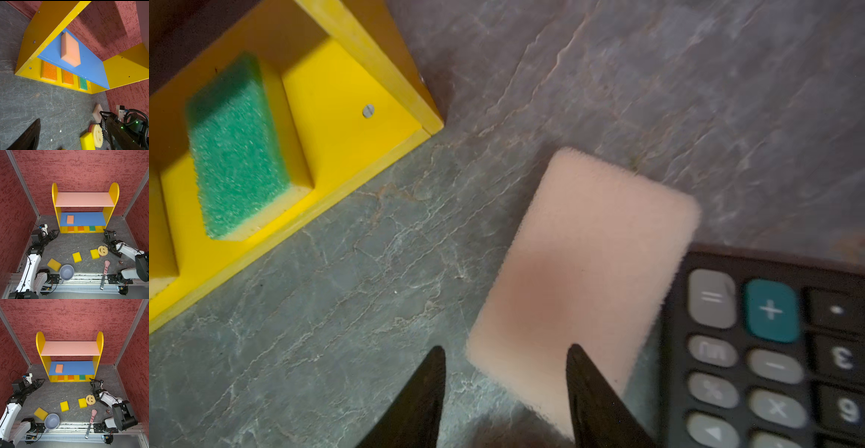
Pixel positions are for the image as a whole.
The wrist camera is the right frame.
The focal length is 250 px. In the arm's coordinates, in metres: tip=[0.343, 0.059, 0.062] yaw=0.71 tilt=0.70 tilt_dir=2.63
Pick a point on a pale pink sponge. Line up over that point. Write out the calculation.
Pale pink sponge: at (582, 272)
Going straight down, the gripper lands at: (515, 341)
Gap right in the picture ≈ 0.032 m
Gap up in the picture ≈ 0.030 m
Picture right, in the arm's axes = (cos(yaw), sin(yaw)) = (cos(0.71), sin(0.71)) = (0.758, 0.652)
Picture up, in the arm's axes = (-sin(yaw), cos(yaw)) = (-0.652, 0.758)
Move = gap right × picture right + gap up × picture up = 0.032 × (0.758, 0.652) + 0.030 × (-0.652, 0.758) = (0.005, 0.044) m
Target = tip + move = (0.343, 0.059) + (0.005, 0.044) = (0.348, 0.103) m
Length of the move = √(0.005² + 0.044²) = 0.044 m
Lined up before moving (within 0.02 m)? 0.044 ≥ 0.02, so no
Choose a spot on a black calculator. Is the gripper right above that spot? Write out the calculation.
Black calculator: at (769, 349)
Going straight down, the gripper lands at: (515, 341)
Gap right in the picture ≈ 0.103 m
Gap up in the picture ≈ 0.001 m
Picture right, in the arm's axes = (cos(yaw), sin(yaw)) = (cos(0.71), sin(0.71)) = (0.758, 0.652)
Picture up, in the arm's axes = (-sin(yaw), cos(yaw)) = (-0.652, 0.758)
Move = gap right × picture right + gap up × picture up = 0.103 × (0.758, 0.652) + 0.001 × (-0.652, 0.758) = (0.077, 0.068) m
Target = tip + move = (0.343, 0.059) + (0.077, 0.068) = (0.420, 0.127) m
Length of the move = √(0.077² + 0.068²) = 0.103 m
Lined up (within 0.02 m)? 0.103 ≥ 0.02, so no
